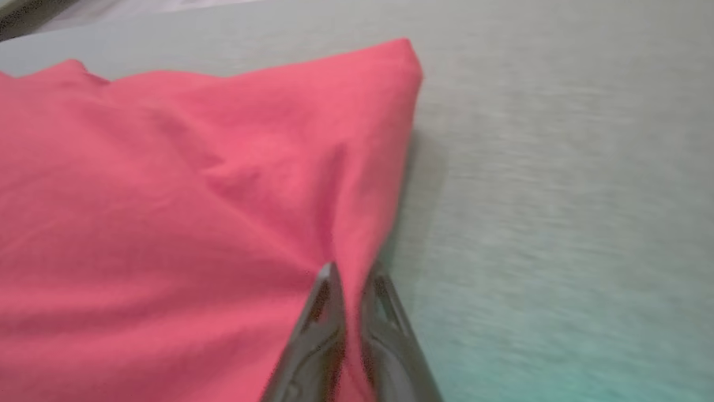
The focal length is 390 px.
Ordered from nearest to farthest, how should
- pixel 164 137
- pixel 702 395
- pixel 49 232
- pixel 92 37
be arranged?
pixel 702 395, pixel 49 232, pixel 164 137, pixel 92 37

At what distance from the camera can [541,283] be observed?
0.095m

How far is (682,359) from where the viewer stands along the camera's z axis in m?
0.079

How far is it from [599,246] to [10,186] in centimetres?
15.7

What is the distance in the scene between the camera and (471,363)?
0.280 feet

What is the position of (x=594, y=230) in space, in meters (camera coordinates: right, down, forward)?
(0.063, 0.008, 0.103)

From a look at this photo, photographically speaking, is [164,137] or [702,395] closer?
[702,395]

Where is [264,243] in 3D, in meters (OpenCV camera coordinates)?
(-0.024, 0.011, 0.101)

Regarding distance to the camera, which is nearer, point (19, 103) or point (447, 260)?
point (447, 260)

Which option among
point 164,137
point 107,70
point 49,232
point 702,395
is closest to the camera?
point 702,395

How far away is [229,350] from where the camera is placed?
88 mm

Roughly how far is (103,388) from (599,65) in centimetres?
18.9

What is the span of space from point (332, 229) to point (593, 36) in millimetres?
146

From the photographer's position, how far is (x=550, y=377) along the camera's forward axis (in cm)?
8.1

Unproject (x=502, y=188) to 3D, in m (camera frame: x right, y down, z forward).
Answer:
(0.043, -0.004, 0.117)

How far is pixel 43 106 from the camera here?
0.418 ft

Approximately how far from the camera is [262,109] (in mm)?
127

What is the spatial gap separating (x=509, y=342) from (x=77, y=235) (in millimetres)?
110

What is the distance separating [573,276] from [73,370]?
0.395 ft

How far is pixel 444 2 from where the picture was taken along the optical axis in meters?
0.220

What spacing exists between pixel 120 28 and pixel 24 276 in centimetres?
30.4

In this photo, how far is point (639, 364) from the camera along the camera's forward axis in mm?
80

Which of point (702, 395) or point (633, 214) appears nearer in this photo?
point (702, 395)
